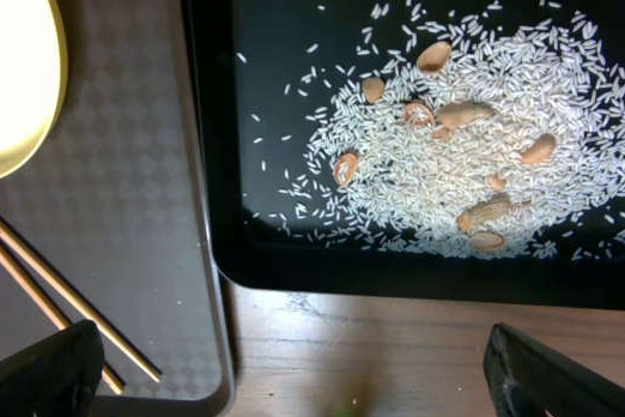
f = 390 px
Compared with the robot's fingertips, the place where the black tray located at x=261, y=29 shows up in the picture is higher.
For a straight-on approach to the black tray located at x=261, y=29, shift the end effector 2 centimeters to the left and 8 centimeters up.
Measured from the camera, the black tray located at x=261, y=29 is 22 centimeters away.
